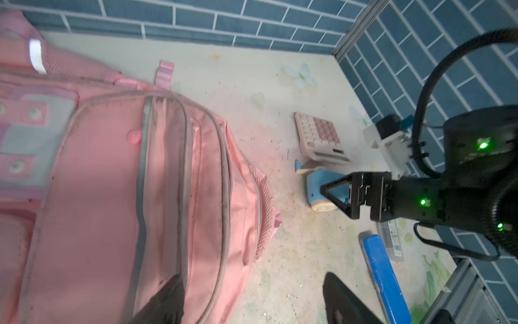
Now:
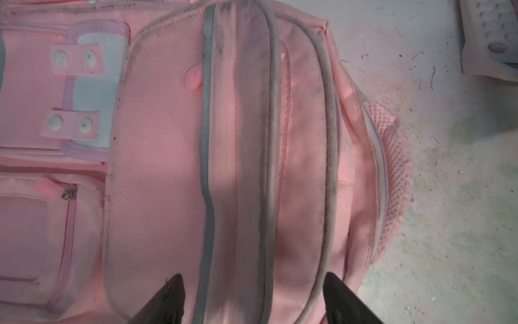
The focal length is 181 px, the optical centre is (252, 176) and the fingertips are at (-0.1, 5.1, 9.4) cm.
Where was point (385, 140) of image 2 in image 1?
[261, 186]
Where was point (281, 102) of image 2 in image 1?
[193, 155]
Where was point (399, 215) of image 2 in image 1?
[269, 227]
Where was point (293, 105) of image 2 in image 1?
[202, 157]
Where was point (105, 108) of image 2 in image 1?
[42, 153]
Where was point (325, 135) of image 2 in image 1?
[220, 174]
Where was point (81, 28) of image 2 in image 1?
[29, 89]
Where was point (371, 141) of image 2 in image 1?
[252, 187]
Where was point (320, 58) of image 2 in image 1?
[218, 134]
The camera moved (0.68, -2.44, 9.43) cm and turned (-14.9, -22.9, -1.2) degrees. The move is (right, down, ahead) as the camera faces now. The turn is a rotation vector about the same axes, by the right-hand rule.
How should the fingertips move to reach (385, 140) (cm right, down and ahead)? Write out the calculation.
Match in image 1: (261, 186)
Lens distortion: small
Corrected for the turn = (261, 186) rotated by (14.9, 22.9, 1.2) degrees = (341, 137)
Shift in x = 341 - 385 = -44 px
Pixels from centre = 341 - 252 = 89 px
Depth = (focal length * move right - pixels from centre * move ahead) / shift = (181 * 0.68 - 89 * 9.43) / (-44) = (123.08 - 839.27) / (-44) = -716.19 / (-44) = 16.3 cm
Right of the camera ≈ 12.1 cm
Down from the camera ≈ -3.1 cm
From the fingertips = (right, down, depth) - fingertips = (12.1, -3.1, 16.3) - (-0.1, 5.1, 9.4) = (12.2, -8.2, 6.9) cm
Is that point where the fingertips would close? no
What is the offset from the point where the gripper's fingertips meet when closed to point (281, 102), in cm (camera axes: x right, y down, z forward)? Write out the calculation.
Match in image 1: (193, 155)
Lens distortion: small, but non-square pixels can throw off triangulation
Estimated depth ≈ 10.0 cm
Right of the camera ≈ 1.6 cm
Down from the camera ≈ -3.8 cm
From the fingertips = (right, down, depth) - fingertips = (1.6, -3.8, 10.0) - (-0.1, 5.1, 9.4) = (1.7, -8.9, 0.6) cm
Is that point where the fingertips would close? no
